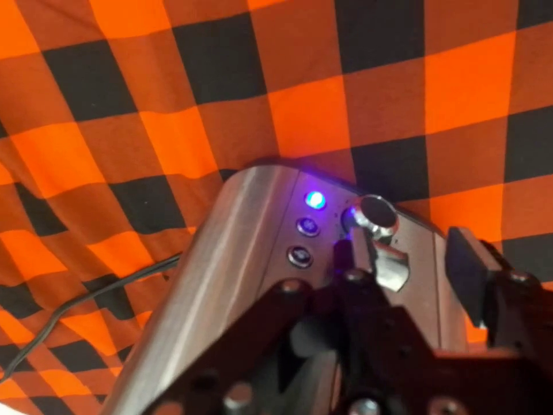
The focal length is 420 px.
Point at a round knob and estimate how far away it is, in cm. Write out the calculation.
Pixel: (370, 214)
Endpoints: (349, 208), (399, 225)
Apparent size = √((399 − 349)² + (225 − 208)²) = 53 px
Actual size ≈ 2.5 cm
Distance = focal length × actual size ÷ apparent size = 420 × 2.5 ÷ 53 = 19.8 cm
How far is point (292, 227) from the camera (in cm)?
19.1
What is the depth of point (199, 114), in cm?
23.9
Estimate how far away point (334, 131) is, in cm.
23.2
